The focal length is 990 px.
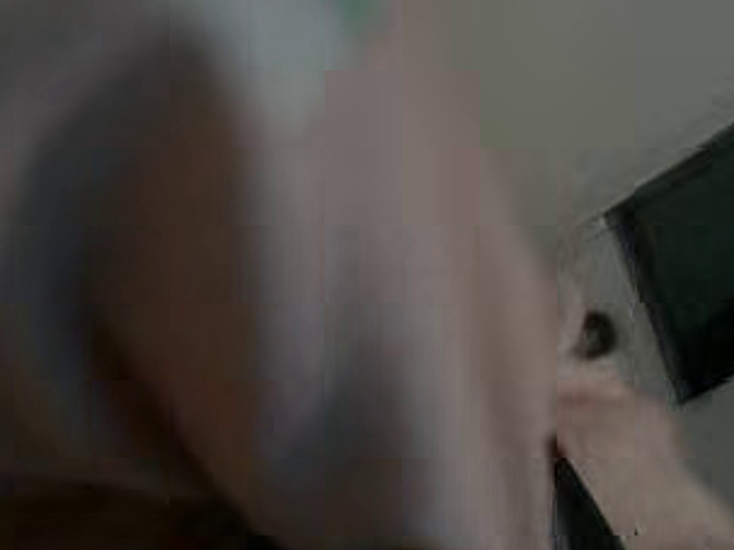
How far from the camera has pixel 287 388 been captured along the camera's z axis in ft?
0.198

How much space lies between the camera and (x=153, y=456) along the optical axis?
0.223 ft

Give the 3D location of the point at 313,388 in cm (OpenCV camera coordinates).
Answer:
(-0.3, 0.7, 6.1)

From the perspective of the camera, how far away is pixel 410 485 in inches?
2.49

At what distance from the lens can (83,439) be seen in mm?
67

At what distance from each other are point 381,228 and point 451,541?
0.021 m

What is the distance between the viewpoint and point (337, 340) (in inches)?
2.41

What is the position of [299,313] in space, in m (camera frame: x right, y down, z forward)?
(-0.004, 0.002, 0.059)

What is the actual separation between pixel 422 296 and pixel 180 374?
0.053ft

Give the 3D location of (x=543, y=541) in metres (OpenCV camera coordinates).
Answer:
(0.012, 0.018, 0.066)

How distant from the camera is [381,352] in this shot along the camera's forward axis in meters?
0.062

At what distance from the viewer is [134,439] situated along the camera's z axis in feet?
0.220

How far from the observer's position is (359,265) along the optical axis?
61 millimetres

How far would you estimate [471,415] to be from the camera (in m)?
0.065

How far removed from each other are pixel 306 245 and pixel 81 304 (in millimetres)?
17
